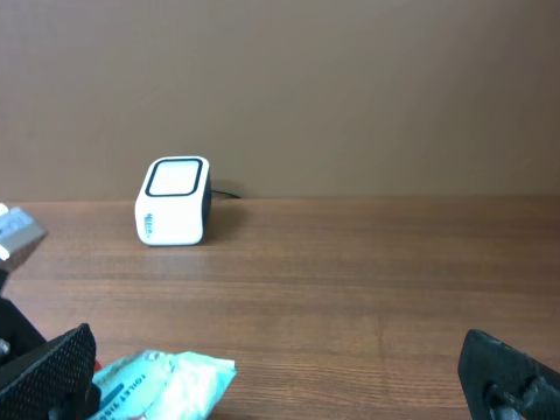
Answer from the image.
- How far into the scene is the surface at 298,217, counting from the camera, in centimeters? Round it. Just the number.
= 57
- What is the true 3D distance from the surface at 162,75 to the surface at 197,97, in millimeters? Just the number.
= 60
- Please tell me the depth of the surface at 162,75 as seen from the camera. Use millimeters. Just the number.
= 561
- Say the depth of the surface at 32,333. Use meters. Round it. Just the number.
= 0.19
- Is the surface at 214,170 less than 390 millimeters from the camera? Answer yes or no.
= no
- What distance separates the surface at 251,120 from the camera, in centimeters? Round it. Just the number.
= 58
